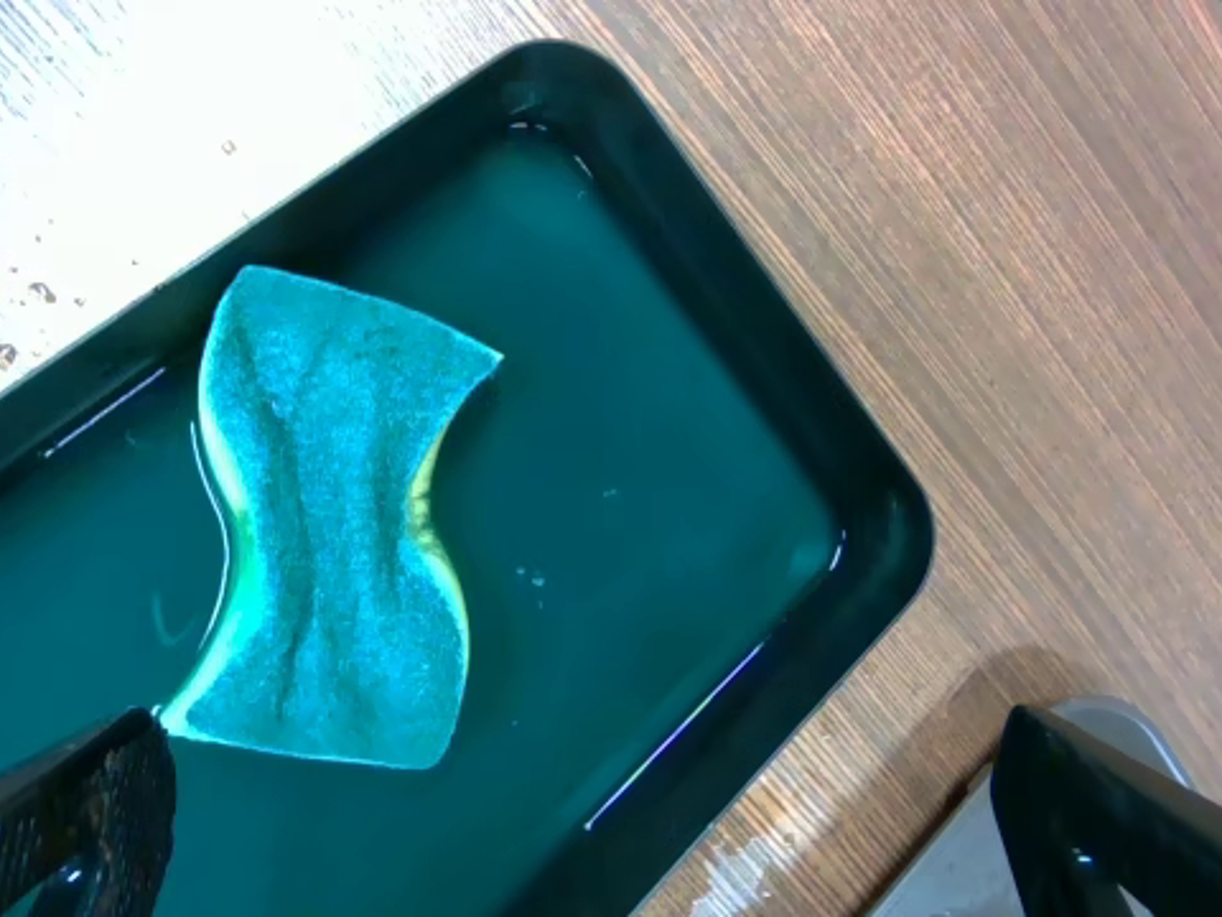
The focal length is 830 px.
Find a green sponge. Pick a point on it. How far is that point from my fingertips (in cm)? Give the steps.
Where the fingertips would meet: pixel (575, 753), depth ≈ 9.5 cm
Green sponge: pixel (332, 546), depth ≈ 19.4 cm
Ahead = object depth − fingertip depth = 19.4 − 9.5 = 9.9 cm
Right of the fingertips ≈ -5.8 cm
Down from the fingertips ≈ -1.4 cm
Distance = √(ahead² + right² + down²) = √(9.9² + (-5.8)² + (-1.4)²) = 11.6 cm
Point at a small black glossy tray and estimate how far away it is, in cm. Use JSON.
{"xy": [737, 538], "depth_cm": 26.3}
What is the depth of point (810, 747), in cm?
27.1
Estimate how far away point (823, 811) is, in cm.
27.1
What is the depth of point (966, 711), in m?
0.29
